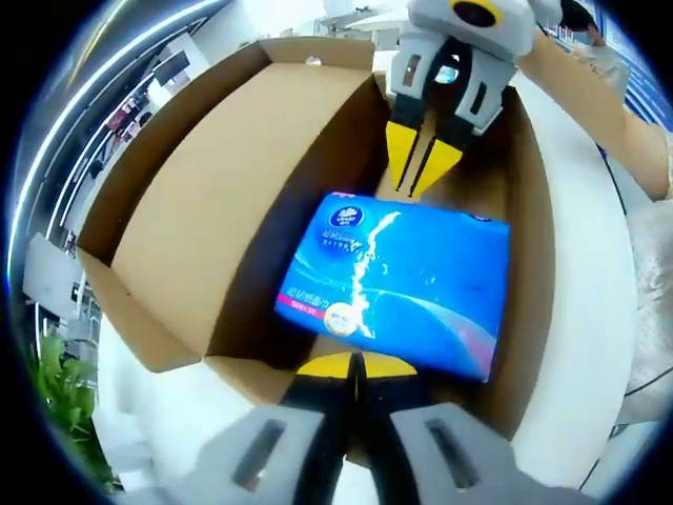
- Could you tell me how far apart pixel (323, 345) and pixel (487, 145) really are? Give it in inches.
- They're about 10.8 in apart.
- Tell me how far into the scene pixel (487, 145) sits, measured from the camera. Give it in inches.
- About 7.9 in.
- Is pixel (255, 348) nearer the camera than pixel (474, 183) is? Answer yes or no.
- Yes.
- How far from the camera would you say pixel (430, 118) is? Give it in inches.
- Approximately 8.1 in.
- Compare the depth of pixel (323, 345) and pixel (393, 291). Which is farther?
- That would be pixel (323, 345).
